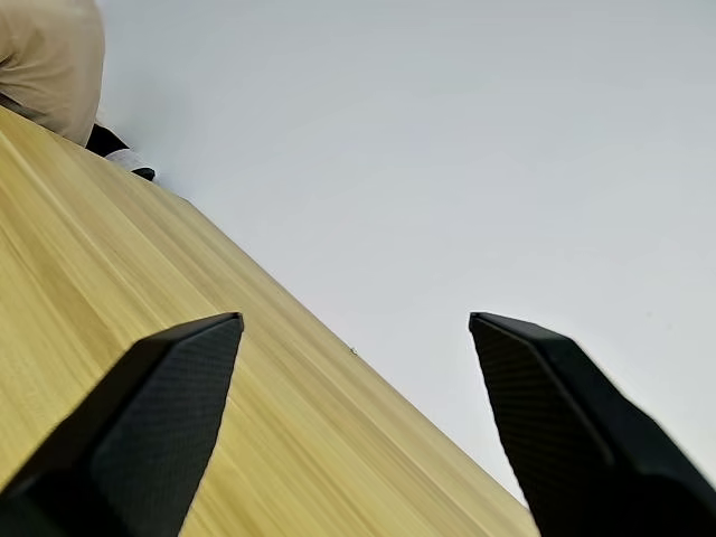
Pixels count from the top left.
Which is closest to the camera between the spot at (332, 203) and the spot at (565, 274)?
the spot at (565, 274)

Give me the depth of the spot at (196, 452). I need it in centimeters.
7.6 cm

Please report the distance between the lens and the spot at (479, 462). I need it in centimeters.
63.8 cm

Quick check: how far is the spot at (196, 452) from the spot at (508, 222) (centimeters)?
69.9 cm

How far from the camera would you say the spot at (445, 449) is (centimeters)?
60.1 cm

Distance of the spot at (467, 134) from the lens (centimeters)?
71.7 cm

